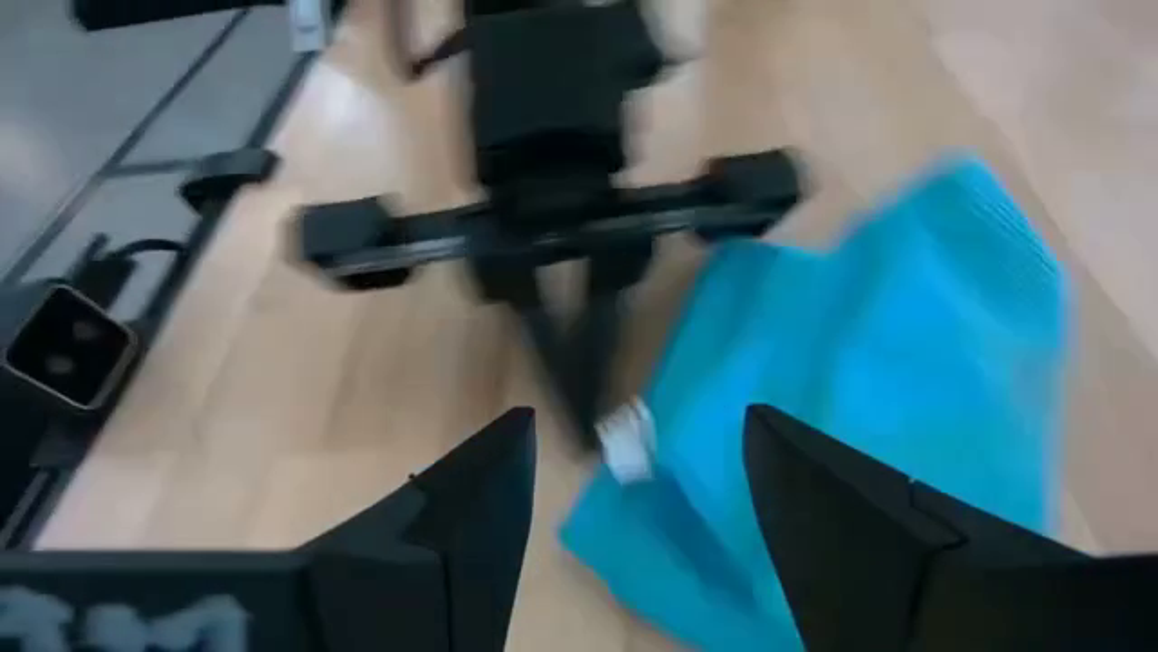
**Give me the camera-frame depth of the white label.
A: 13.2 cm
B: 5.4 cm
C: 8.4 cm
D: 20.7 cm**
D

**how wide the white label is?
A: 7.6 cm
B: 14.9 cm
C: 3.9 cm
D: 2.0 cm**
D

